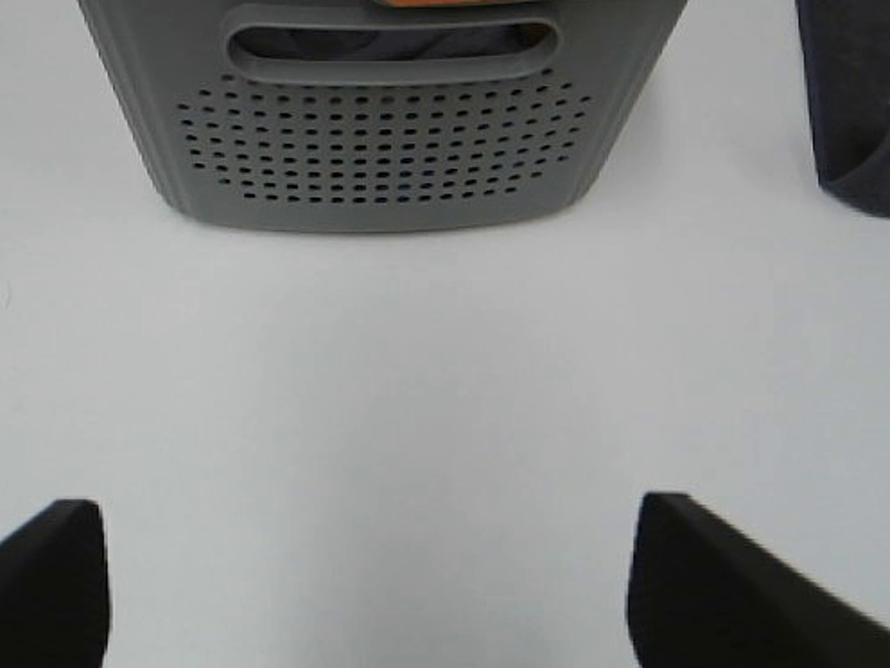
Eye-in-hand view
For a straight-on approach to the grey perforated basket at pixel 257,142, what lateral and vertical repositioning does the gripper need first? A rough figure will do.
43mm left and 12mm up.
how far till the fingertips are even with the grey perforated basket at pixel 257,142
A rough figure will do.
Roughly 278mm.
